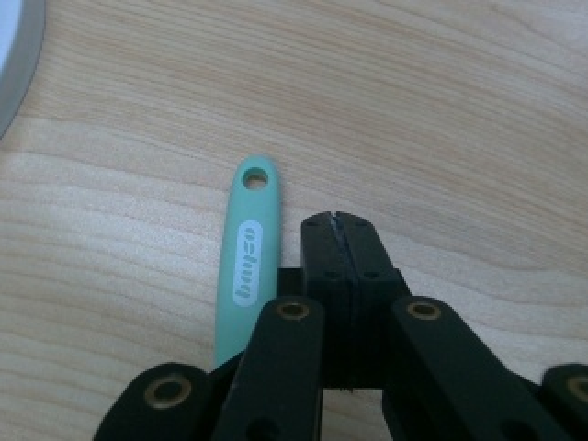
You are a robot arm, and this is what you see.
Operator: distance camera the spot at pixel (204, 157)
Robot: The spot at pixel (204, 157) sits about 132 mm away.
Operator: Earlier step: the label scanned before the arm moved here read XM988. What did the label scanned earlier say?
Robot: The label scanned earlier read XM988.
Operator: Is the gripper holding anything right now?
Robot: No, its jaws look closed with nothing visible between them.
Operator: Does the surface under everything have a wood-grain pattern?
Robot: Yes, it does.
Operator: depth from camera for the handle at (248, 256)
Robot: Depth: 113 mm.
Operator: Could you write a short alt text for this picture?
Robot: A black robotic gripper hovers over a pale wooden surface beside a teal handle with a hole at its end.
